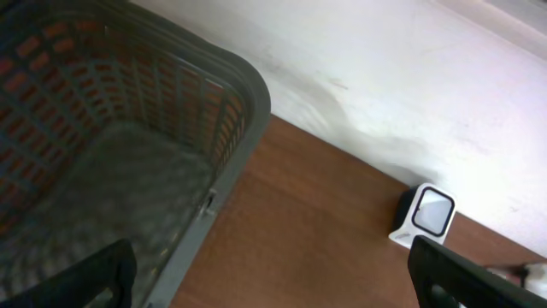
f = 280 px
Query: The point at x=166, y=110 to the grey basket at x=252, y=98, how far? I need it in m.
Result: approx. 0.212 metres
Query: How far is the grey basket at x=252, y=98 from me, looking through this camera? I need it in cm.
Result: approx. 30.9 centimetres
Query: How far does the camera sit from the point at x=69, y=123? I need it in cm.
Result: approx. 43.1 centimetres
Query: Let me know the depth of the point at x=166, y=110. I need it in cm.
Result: approx. 45.6 centimetres
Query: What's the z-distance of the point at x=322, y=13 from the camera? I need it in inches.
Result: approx. 15.8 inches
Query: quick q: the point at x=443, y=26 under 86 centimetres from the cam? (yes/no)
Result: yes
